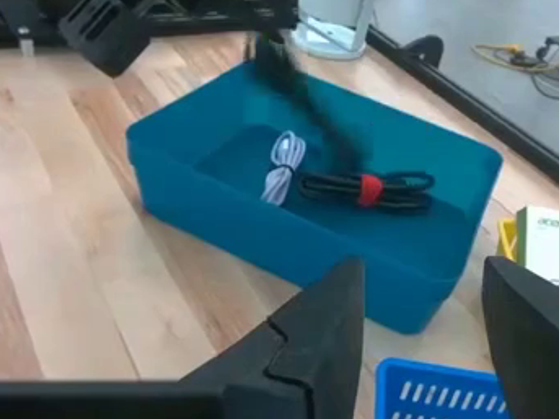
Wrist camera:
- Length of the straight line joining the spot at [536, 79] and the spot at [211, 33]?
1. 2720 millimetres 2. 4887 millimetres
- 1.
- State how much farther from the camera the spot at [240, 25] is than the spot at [201, 4].
1. 413 millimetres 2. 111 millimetres 3. 215 millimetres
- 1.
- Which one is closer to the lens, the spot at [416, 15] or the spot at [211, 33], in this image?
1. the spot at [211, 33] 2. the spot at [416, 15]
- 1.
- Where along the depth axis is the spot at [429, 230], counting from the camera?
1. 1698 millimetres 2. 3309 millimetres 3. 872 millimetres 4. 447 millimetres
- 4.
- Who's closer to the camera, the spot at [431, 201] or the spot at [536, 79]?
1. the spot at [431, 201] 2. the spot at [536, 79]
- 1.
- Distance between the spot at [431, 201] and the spot at [416, 15] please
1. 3172 millimetres 2. 6715 millimetres 3. 1498 millimetres
- 1.
- Using depth, how far is the spot at [429, 230] from the spot at [240, 25]?
1. 409 millimetres 2. 284 millimetres
- 1.
